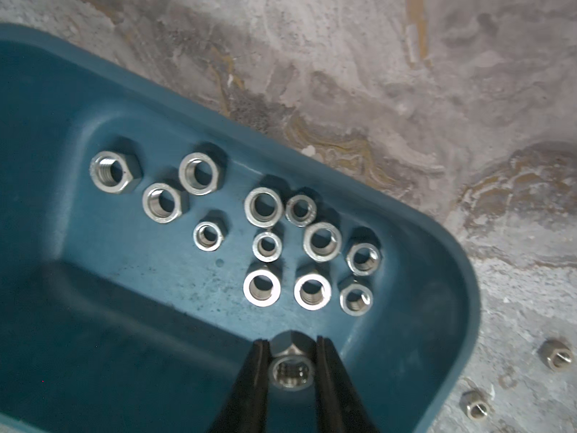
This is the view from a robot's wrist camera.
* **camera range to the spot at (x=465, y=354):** 11.1 centimeters
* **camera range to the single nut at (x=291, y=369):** 8.4 centimeters
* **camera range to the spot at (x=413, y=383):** 12.9 centimeters
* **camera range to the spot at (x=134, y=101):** 14.8 centimeters
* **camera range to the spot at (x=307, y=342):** 8.7 centimeters
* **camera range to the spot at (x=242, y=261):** 16.8 centimeters
